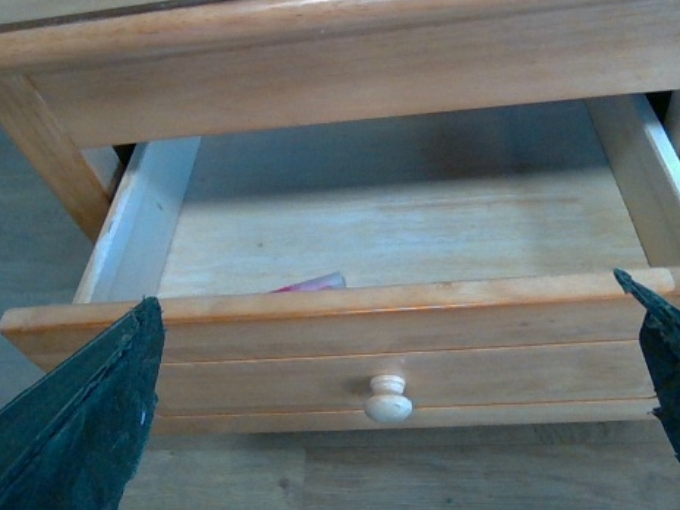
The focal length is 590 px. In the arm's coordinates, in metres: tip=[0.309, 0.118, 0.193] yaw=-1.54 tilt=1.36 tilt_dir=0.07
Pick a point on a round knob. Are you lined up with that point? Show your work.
Round knob: pixel (389, 406)
Where the gripper would land if it went straight down: (414, 426)
Error right in the picture ~ -0.021 m
Error up in the picture ~ 0.082 m
Picture right, in the arm's axes = (cos(yaw), sin(yaw)) = (cos(-1.54), sin(-1.54)) = (0.031, -1.000)
Picture up, in the arm's axes = (-sin(yaw), cos(yaw)) = (1.000, 0.031)
Move = error right * picture right + error up * picture up = -0.021 * (0.031, -1.000) + 0.082 * (1.000, 0.031) = (0.081, 0.024) m
Target = tip + move = (0.309, 0.118) + (0.081, 0.024) = (0.390, 0.142) m
Length of the move = sqrt(0.081**2 + 0.024**2) = 0.084 m
Lined up (within 0.02 m)? 0.084 >= 0.02, so no
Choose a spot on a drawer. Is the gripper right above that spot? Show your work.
Drawer: pixel (477, 227)
Where the gripper would land if it went straight down: (414, 426)
Error right in the picture ~ 0.045 m
Error up in the picture ~ 0.229 m
Picture right, in the arm's axes = (cos(yaw), sin(yaw)) = (cos(-1.54), sin(-1.54)) = (0.031, -1.000)
Picture up, in the arm's axes = (-sin(yaw), cos(yaw)) = (1.000, 0.031)
Move = error right * picture right + error up * picture up = 0.045 * (0.031, -1.000) + 0.229 * (1.000, 0.031) = (0.230, -0.038) m
Target = tip + move = (0.309, 0.118) + (0.230, -0.038) = (0.539, 0.080) m
Length of the move = sqrt(0.230**2 + (-0.038)**2) = 0.233 m
Lined up (within 0.02 m)? 0.233 >= 0.02, so no
